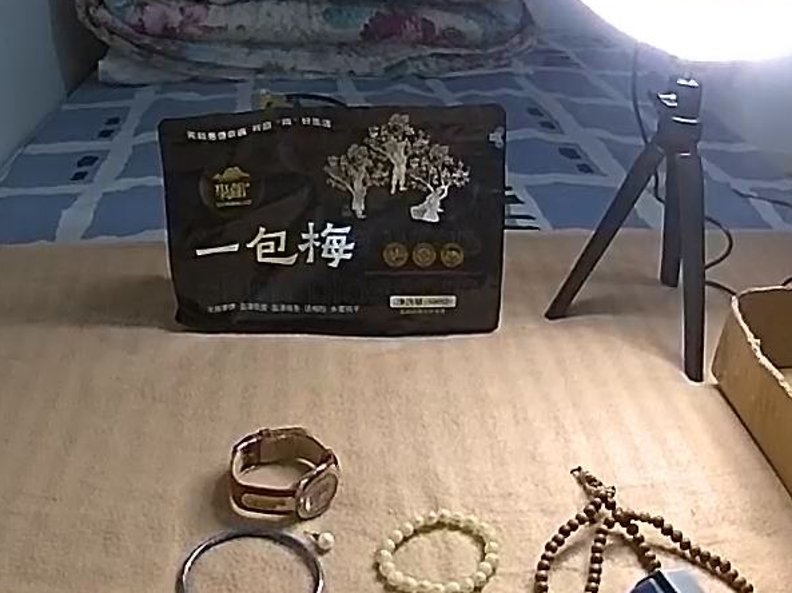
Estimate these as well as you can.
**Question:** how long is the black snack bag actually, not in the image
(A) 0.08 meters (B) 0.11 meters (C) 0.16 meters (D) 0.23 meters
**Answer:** D

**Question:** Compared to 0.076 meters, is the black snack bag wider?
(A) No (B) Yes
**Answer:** B

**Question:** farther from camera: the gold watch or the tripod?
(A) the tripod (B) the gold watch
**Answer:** A

